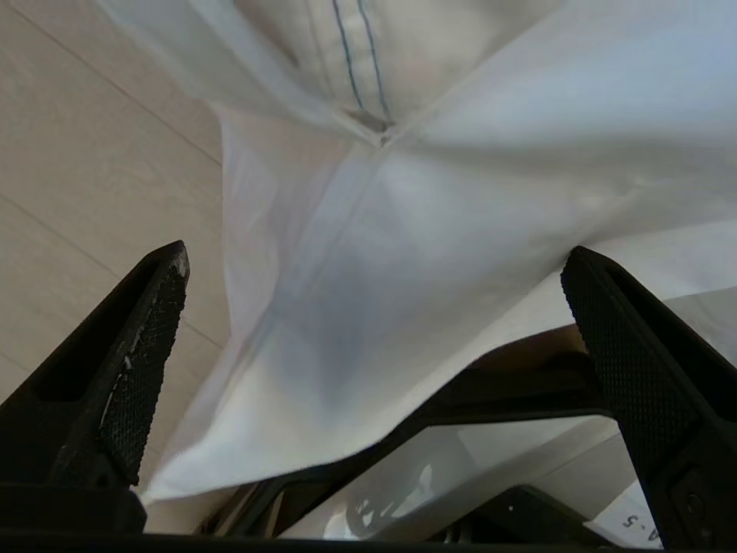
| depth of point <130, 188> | 0.621m |
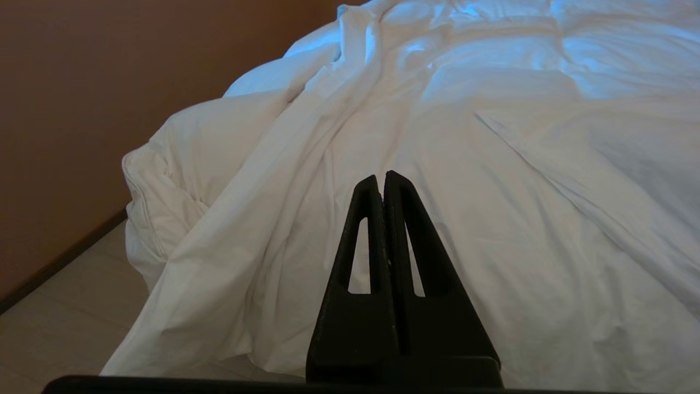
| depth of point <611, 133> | 0.498m |
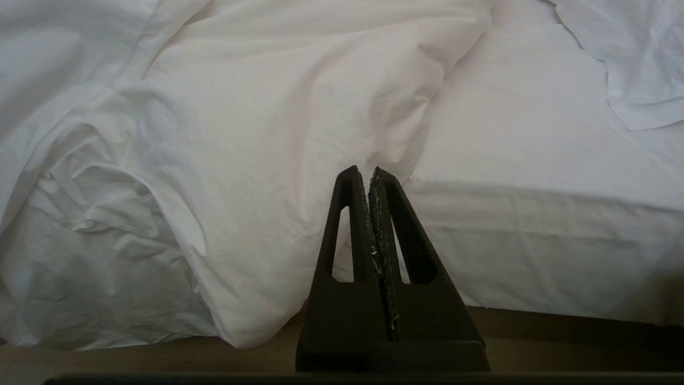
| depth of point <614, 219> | 0.396m |
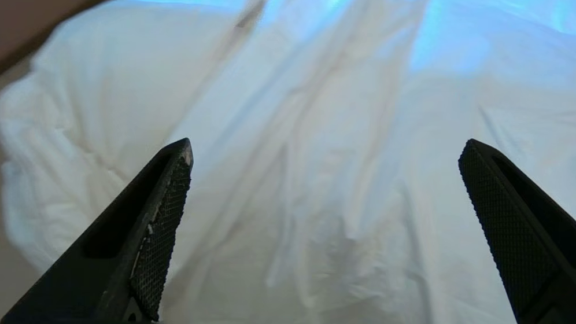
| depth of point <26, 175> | 0.403m |
